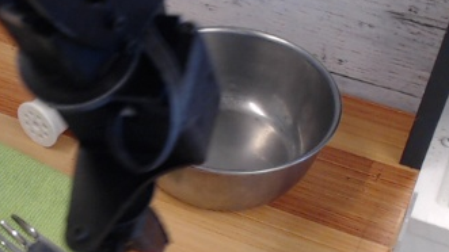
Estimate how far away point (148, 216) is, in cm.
29.4
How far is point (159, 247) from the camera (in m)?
0.313
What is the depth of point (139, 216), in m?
0.289
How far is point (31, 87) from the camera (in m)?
0.250
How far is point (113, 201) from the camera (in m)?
0.277
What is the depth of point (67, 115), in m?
0.268
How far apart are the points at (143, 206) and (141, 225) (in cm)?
0.8
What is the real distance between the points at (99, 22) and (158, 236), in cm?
11.5
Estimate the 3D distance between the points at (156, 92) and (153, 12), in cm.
2.3
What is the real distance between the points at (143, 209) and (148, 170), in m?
0.020
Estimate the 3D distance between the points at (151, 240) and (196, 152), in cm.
4.7
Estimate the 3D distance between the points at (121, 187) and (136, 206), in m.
0.018
